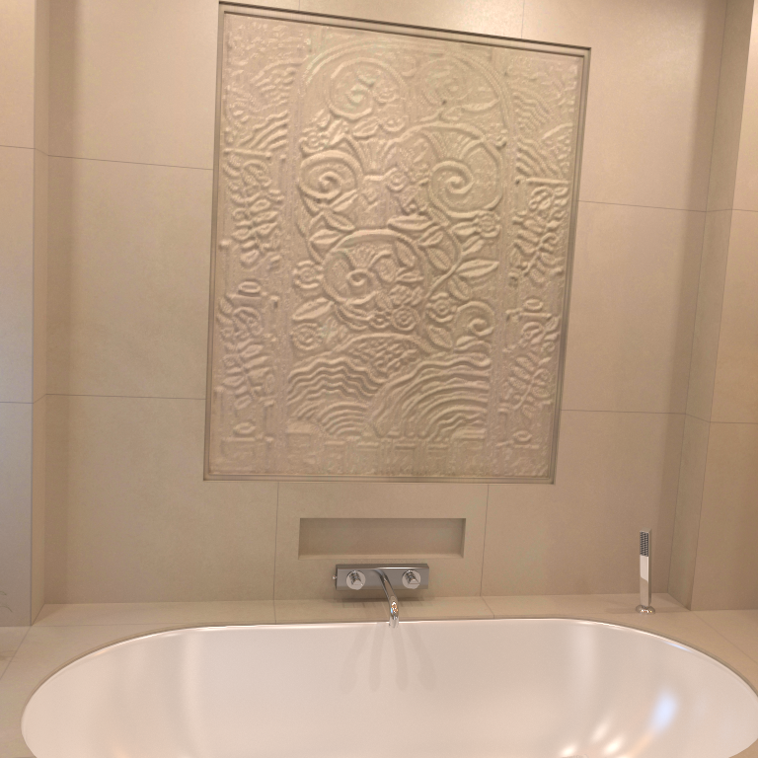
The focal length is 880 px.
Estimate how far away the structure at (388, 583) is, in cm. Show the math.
Opposite edges: (334, 584), (428, 584)
Physical span ≈ 27.3 cm
Apparent span = 428 - 334 = 94 px
Depth = focal length × physical span / apparent span = 880 × 27.3 / 94 = 255.6 cm
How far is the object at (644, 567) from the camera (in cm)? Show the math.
Opposite edges: (645, 530), (644, 613)
Physical span ≈ 25.1 cm
Apparent span = √((645 - 644)² + (613 - 530)²) = 83 px
Depth = focal length × physical span / apparent span = 880 × 25.1 / 83 = 266.1 cm
